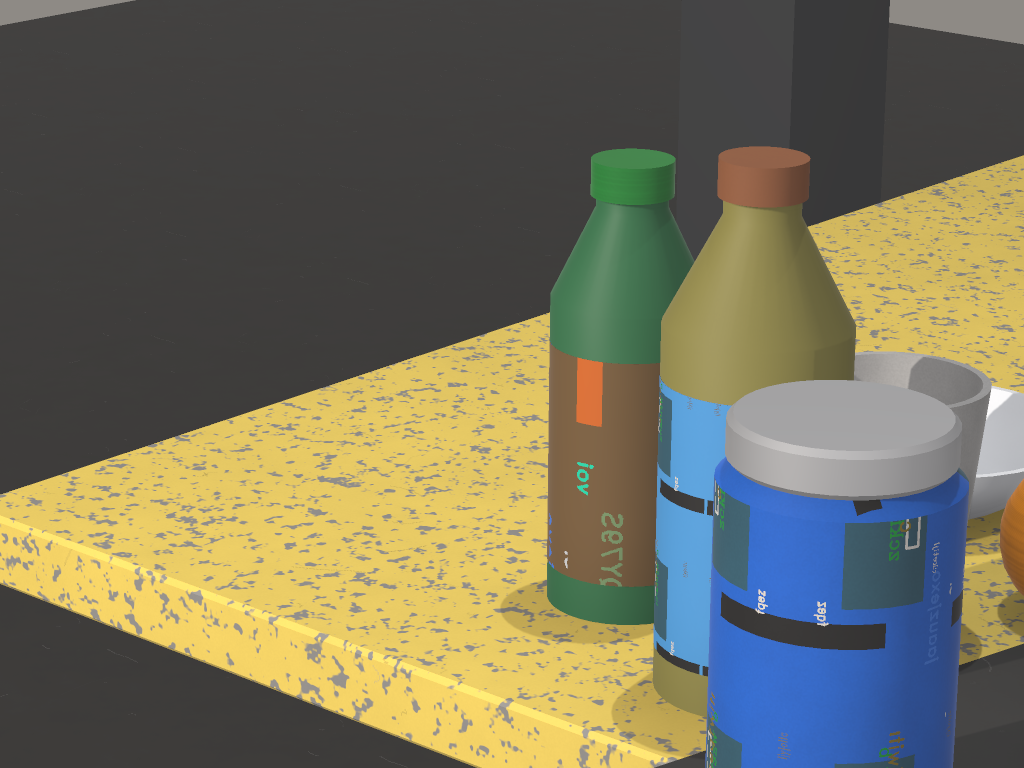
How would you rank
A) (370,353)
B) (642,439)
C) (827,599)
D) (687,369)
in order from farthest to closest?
(370,353)
(642,439)
(687,369)
(827,599)

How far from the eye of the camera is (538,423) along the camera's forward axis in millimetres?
1304

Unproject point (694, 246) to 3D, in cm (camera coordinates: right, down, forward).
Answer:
(18.5, -13.9, 304.6)

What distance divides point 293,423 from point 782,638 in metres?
0.465

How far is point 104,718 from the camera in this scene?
3.043 meters

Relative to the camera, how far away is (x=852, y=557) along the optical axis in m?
0.860

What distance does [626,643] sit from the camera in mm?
1074

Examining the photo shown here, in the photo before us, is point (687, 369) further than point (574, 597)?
No

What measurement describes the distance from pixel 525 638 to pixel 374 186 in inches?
159.51

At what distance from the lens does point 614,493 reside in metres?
1.075

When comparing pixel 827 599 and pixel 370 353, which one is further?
pixel 370 353

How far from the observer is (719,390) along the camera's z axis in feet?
3.207

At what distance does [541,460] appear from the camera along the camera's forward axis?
4.128 feet

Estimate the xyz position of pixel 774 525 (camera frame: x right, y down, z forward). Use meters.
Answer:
(0.076, 0.041, 0.865)

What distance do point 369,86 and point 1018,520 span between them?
4821mm

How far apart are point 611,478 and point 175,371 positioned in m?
3.093

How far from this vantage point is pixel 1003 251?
1.573 meters
